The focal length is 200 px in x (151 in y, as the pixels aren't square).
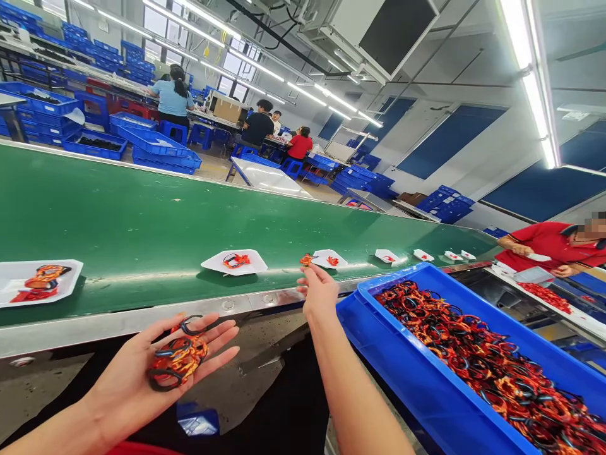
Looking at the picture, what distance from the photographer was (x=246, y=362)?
831 mm

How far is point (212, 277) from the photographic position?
372 millimetres

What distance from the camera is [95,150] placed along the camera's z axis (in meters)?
1.783

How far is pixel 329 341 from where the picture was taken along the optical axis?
0.949 ft

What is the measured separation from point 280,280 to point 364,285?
0.176 meters

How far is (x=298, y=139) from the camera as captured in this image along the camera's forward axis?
384.0cm

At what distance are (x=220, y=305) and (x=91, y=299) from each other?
18.3 centimetres

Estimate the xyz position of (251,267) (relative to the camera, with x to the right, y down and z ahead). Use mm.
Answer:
(-113, 117, 422)

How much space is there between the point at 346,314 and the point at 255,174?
13.098 feet

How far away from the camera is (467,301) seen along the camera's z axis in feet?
2.016

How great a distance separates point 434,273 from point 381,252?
7.76 inches

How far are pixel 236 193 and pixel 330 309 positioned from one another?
2.047ft

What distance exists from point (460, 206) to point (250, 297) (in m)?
9.872

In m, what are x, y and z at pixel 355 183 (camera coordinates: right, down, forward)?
(1.148, -1.303, 4.667)

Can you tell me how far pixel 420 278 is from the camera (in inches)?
26.74

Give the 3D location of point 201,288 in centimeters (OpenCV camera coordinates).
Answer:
(-18.5, 14.6, 33.7)

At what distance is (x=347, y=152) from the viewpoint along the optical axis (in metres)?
5.827

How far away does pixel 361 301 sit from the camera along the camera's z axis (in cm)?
36.2
